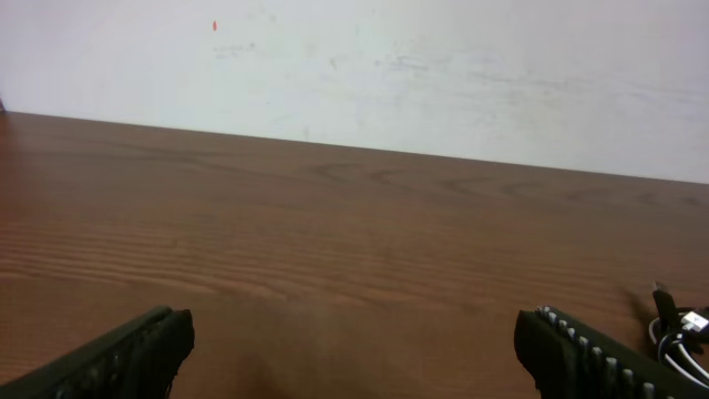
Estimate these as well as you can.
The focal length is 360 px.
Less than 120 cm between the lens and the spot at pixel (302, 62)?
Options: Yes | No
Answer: Yes
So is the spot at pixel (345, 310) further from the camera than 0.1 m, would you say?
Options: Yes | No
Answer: Yes
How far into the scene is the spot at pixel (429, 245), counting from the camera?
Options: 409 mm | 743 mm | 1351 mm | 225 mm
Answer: 409 mm
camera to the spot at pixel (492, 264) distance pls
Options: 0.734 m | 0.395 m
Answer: 0.395 m
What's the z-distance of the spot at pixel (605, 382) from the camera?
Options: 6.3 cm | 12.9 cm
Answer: 6.3 cm
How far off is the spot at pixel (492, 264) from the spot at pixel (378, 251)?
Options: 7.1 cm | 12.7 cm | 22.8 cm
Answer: 12.7 cm
